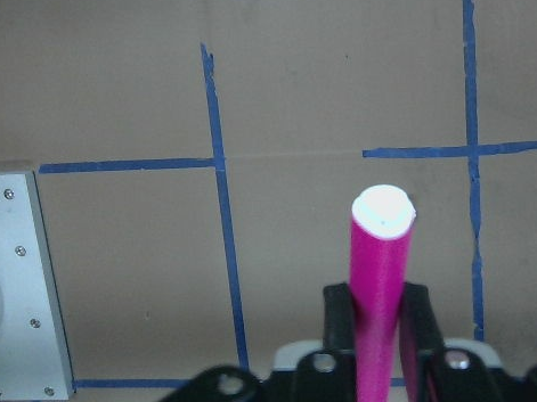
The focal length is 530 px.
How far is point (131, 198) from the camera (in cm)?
51.8
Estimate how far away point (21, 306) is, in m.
0.54
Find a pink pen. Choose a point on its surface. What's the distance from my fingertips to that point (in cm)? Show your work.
Where the fingertips would meet: pixel (376, 323), depth: about 16.0 cm
Pink pen: pixel (383, 213), depth: about 12.9 cm
Forward = object depth - fingertip depth = 12.9 - 16.0 = -3.1 cm
Right of the fingertips: about 0.0 cm
Down from the fingertips: about -3.8 cm
Total distance = sqrt(forward^2 + right^2 + down^2) = sqrt((-3.1)^2 + 0.0^2 + (-3.8)^2) = 4.9 cm
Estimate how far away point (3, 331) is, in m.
0.55
